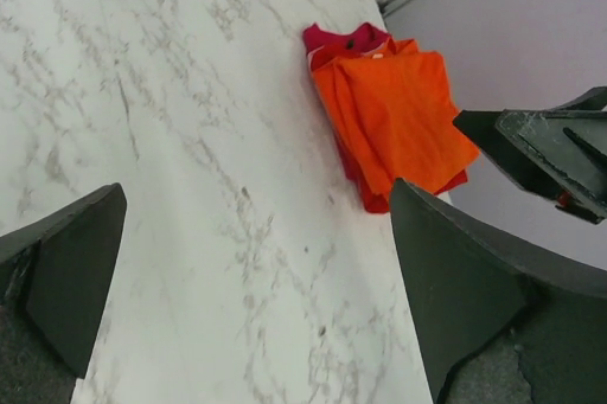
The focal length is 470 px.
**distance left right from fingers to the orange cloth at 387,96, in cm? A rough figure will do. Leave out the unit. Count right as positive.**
+16

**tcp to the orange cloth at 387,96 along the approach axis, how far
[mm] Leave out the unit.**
317

